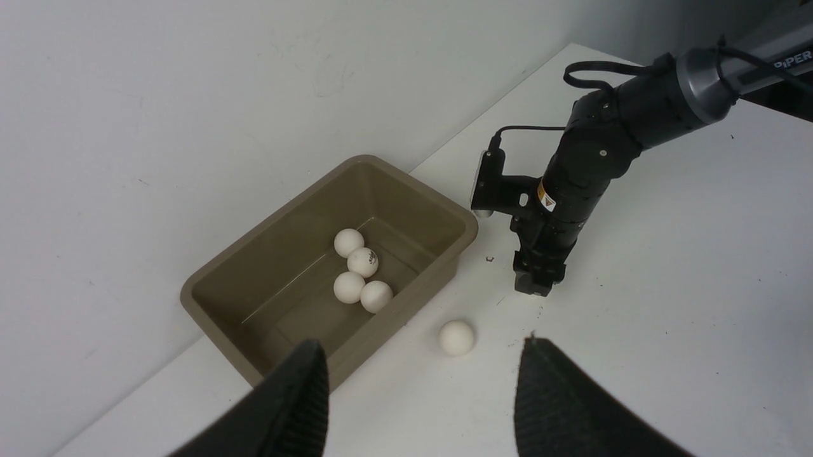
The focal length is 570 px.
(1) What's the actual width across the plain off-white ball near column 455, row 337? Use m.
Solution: 0.039
